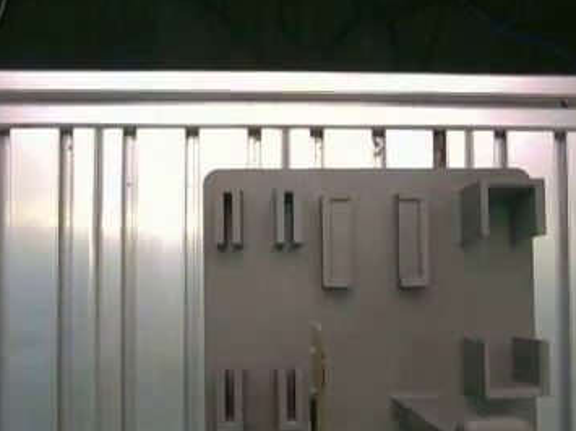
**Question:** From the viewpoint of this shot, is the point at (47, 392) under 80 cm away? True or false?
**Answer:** true

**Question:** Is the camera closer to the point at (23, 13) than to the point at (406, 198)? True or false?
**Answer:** false

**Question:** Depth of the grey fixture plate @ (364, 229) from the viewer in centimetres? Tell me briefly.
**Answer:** It's about 40.5 cm away.

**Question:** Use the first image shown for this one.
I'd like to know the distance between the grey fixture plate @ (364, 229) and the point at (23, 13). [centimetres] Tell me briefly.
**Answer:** Approximately 111.7 cm.

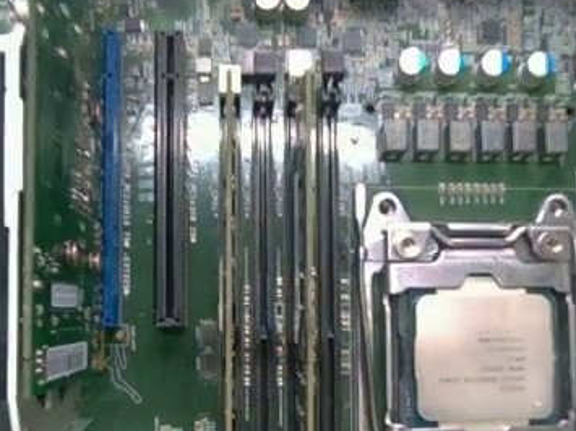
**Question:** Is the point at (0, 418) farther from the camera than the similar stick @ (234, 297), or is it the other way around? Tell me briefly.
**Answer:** That's the similar stick @ (234, 297).

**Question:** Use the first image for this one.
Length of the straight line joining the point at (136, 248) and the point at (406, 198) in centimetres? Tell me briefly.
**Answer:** approx 17.1 cm

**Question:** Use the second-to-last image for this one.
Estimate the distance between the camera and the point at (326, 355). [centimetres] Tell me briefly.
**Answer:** Depth: 39.2 cm.

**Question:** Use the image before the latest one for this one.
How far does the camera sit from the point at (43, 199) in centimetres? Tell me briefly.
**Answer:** About 40.7 cm from the camera.

